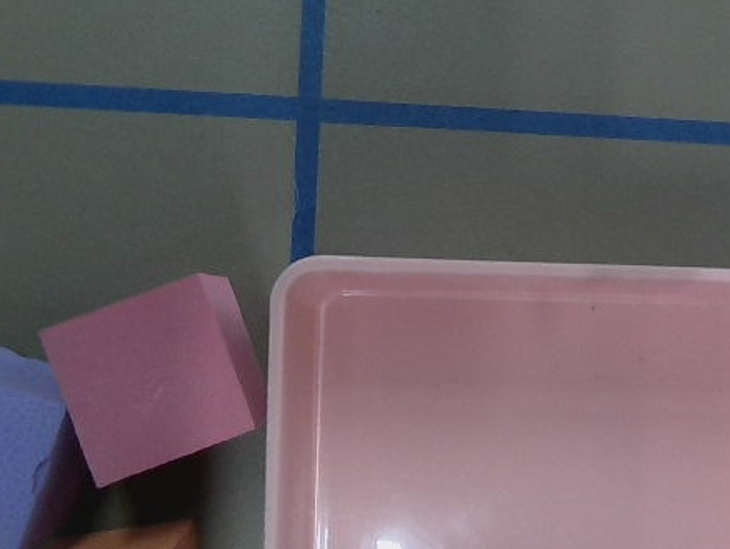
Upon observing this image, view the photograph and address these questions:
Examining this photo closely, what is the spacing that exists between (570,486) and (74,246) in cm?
24.1

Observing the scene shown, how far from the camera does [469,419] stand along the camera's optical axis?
0.336 metres

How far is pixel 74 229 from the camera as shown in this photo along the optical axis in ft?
1.107

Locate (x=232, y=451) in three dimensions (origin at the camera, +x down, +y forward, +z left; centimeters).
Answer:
(7.7, 33.6, 5.8)

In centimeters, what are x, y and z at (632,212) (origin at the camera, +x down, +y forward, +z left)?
(-2.8, 34.1, -12.0)

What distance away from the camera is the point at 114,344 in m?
0.278

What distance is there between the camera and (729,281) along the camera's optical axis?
23.5 cm

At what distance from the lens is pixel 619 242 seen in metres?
0.341

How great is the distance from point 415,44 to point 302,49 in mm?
49

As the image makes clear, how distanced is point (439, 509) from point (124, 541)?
13.3cm

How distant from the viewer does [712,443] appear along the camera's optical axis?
33.7 centimetres

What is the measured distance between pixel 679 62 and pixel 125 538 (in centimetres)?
31.6

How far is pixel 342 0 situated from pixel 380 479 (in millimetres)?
210

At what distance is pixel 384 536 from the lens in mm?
335

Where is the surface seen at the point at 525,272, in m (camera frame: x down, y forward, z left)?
(0.000, 0.235, -0.050)

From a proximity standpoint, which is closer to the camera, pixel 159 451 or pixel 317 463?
pixel 159 451

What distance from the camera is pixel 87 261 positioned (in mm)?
337

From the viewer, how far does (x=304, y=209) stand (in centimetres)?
33.9

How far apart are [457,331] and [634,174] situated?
10.6cm

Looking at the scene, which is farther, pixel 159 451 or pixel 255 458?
pixel 255 458
